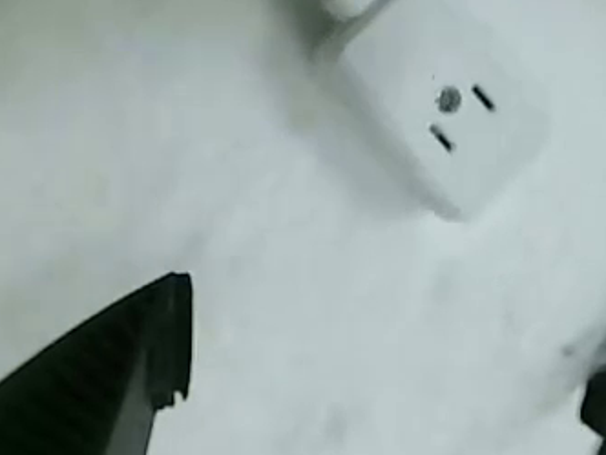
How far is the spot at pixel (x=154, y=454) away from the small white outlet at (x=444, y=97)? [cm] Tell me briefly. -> Roughly 10.5 cm in a straight line.
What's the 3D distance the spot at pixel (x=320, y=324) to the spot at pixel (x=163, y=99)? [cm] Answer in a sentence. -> I'd say 6.5 cm.
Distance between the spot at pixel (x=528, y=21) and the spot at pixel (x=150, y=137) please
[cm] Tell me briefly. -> About 9.2 cm, straight-line.
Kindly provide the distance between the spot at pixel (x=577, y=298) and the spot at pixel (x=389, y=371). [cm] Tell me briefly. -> About 5.1 cm, straight-line.
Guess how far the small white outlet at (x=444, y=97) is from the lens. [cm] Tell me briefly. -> Around 17.6 cm.
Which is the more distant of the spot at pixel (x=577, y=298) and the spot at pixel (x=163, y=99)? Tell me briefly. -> Looks like the spot at pixel (x=577, y=298).
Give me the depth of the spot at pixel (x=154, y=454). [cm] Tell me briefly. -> Estimated at 19.5 cm.
